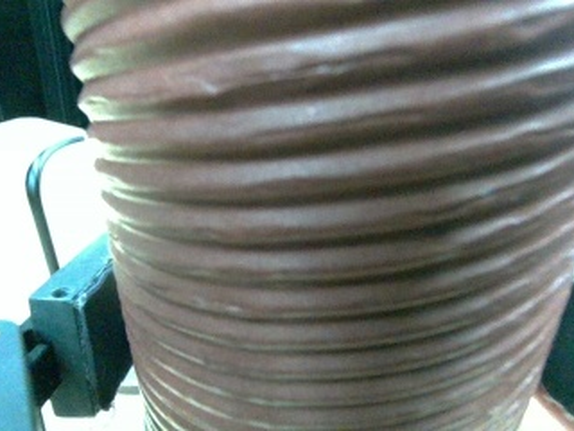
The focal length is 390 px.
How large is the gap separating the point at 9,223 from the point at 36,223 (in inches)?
7.43

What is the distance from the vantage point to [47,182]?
41.1cm

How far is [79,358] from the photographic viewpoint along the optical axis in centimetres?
6.6

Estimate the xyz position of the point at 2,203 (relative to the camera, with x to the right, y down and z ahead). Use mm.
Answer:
(-269, -11, 365)

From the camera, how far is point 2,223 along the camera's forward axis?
339 mm

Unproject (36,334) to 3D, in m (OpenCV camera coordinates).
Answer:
(-0.043, 0.020, 0.066)

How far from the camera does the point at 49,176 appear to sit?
421 millimetres

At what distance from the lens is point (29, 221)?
348mm

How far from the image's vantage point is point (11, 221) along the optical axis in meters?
0.344

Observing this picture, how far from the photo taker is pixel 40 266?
0.987 feet

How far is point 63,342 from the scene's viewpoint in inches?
2.58

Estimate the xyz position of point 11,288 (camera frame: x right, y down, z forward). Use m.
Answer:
(-0.198, 0.052, 0.278)

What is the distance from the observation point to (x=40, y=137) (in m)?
0.505
